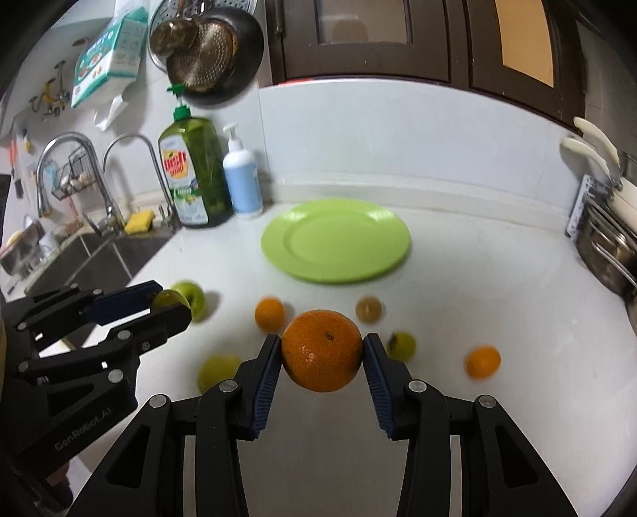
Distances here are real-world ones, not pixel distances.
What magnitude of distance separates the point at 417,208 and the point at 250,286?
0.346 meters

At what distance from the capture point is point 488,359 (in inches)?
6.87

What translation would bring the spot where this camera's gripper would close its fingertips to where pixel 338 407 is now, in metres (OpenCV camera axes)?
(0.013, 0.078, 0.059)

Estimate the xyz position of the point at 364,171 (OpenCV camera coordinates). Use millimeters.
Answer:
(83, -198, 442)

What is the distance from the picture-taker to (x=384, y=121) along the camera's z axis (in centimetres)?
36.8

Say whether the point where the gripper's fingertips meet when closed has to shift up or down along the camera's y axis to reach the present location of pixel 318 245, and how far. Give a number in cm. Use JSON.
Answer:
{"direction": "up", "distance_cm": 7.8}

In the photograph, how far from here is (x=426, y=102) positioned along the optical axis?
32.5 cm

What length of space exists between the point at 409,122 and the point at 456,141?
0.098m

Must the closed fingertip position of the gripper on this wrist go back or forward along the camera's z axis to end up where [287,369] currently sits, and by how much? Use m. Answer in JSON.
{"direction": "back", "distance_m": 0.020}

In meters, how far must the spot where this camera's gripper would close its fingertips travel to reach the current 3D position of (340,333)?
0.023

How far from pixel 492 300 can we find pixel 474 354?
11.3 centimetres

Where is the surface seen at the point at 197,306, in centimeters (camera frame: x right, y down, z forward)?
(-14.3, 3.7, 25.5)

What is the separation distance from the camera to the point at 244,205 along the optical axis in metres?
0.433

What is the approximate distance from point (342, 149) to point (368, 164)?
5.8 centimetres

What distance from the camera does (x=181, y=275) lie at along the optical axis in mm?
340

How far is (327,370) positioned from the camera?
0.101 metres

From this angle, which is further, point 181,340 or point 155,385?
point 181,340

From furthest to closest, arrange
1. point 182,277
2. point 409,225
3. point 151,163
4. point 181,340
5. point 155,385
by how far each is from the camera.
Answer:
point 151,163 > point 409,225 > point 182,277 > point 181,340 > point 155,385

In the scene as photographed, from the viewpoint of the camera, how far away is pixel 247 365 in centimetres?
9.2

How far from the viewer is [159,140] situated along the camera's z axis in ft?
1.081

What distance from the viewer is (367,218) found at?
1.330ft

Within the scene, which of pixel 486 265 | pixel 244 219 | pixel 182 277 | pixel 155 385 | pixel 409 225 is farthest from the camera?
pixel 244 219

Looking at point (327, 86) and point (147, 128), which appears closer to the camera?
point (327, 86)

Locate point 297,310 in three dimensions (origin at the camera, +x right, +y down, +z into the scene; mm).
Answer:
(-28, 42, 276)

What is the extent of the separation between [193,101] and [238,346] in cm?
49.1

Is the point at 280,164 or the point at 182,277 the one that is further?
the point at 280,164

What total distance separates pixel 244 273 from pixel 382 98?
0.373 metres
